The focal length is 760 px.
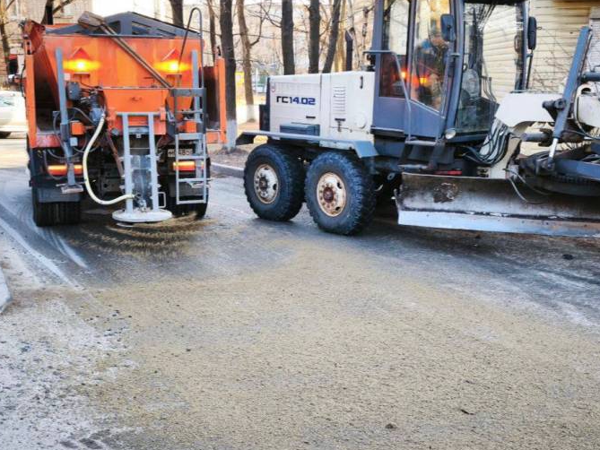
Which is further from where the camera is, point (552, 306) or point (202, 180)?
point (202, 180)

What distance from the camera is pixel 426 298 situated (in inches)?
269

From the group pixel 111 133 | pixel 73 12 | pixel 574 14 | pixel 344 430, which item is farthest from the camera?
pixel 73 12

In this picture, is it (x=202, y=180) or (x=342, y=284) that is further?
(x=202, y=180)

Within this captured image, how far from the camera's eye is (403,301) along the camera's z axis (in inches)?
265

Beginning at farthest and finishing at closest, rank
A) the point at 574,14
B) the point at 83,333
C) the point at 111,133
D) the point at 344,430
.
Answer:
1. the point at 574,14
2. the point at 111,133
3. the point at 83,333
4. the point at 344,430

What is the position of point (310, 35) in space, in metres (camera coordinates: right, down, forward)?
(0.28, -4.86, 19.57)

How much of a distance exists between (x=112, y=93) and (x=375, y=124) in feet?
10.6

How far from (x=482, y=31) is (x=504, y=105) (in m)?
1.13

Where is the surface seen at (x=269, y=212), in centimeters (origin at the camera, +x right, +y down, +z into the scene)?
(-43, -17, 1074)

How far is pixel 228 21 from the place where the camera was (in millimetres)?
19999

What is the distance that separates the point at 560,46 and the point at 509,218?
941 cm

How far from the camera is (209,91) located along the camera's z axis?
10.9 m

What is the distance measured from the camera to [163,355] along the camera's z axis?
17.9ft

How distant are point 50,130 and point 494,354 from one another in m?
6.45

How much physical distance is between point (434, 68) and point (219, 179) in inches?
295

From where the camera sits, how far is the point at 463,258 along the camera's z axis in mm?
8445

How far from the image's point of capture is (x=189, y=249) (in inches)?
353

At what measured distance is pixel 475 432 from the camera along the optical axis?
420cm

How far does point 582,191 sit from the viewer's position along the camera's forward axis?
7468 mm

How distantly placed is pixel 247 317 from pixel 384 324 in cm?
112

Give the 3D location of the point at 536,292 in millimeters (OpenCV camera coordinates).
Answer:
(2195, 628, 7008)

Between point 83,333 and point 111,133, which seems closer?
point 83,333
